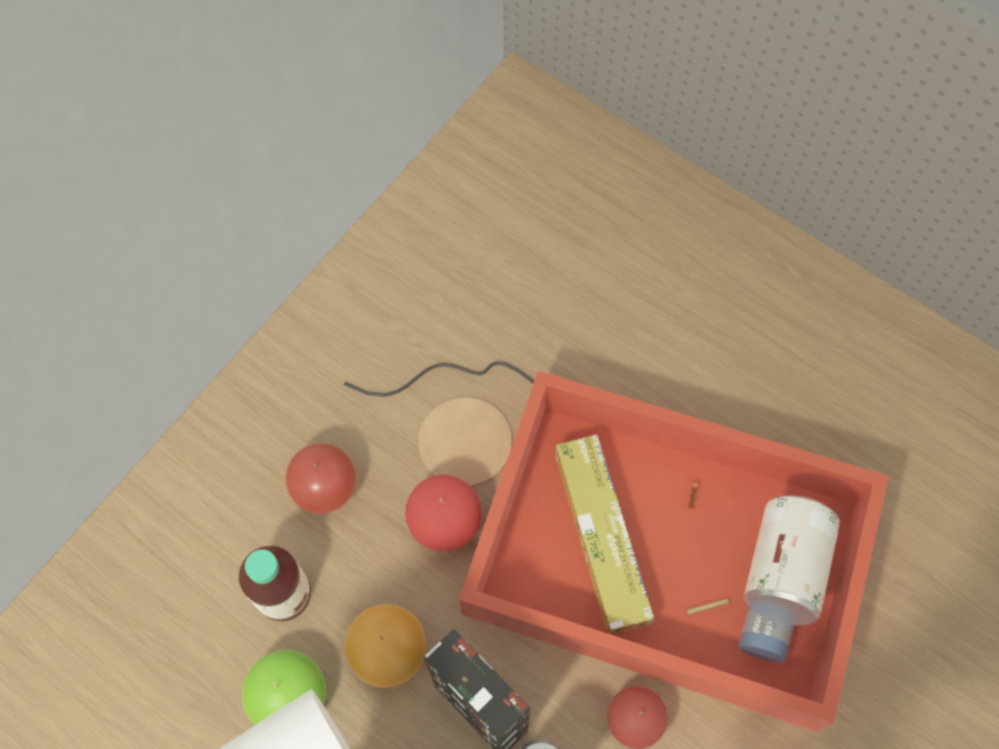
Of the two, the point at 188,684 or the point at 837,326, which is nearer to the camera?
the point at 188,684

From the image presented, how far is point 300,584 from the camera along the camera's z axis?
1.247m

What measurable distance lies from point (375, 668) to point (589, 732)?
0.230 m

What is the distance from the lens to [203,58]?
8.764 feet

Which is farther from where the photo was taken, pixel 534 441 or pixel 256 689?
pixel 534 441

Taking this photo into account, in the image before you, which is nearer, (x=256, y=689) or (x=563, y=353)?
(x=256, y=689)

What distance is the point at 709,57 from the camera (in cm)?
132.3

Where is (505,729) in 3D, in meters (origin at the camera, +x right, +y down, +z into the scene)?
(0.006, 0.310, 1.079)

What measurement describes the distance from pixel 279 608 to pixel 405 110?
5.209ft

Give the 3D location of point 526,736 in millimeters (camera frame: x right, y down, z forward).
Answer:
(27, 368, 1251)

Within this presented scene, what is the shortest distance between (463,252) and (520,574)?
1.294 feet

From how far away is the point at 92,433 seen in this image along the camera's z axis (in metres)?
2.344

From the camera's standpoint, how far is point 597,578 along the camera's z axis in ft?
4.174

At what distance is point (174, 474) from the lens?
4.464ft

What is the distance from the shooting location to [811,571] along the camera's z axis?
1185 millimetres

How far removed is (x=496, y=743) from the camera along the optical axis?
1.157m

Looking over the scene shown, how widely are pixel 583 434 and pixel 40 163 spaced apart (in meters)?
1.676
